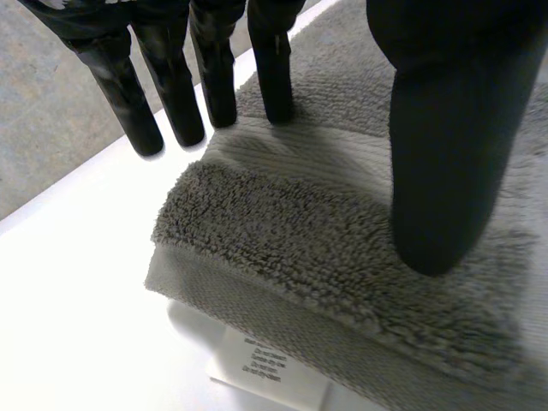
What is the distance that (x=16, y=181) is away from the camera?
1.976ft

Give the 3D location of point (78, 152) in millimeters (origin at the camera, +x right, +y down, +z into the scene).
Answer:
(-371, -105, 631)

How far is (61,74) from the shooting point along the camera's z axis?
58.1cm

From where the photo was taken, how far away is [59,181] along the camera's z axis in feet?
2.030

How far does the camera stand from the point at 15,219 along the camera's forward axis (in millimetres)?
550

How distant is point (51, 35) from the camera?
55.9 cm

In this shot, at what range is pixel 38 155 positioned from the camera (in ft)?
1.983

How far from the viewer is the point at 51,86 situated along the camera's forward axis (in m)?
0.581

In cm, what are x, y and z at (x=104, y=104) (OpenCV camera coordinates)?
(-31.9, -19.4, 62.4)

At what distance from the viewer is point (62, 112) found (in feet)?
1.968

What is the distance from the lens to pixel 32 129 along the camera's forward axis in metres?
0.588
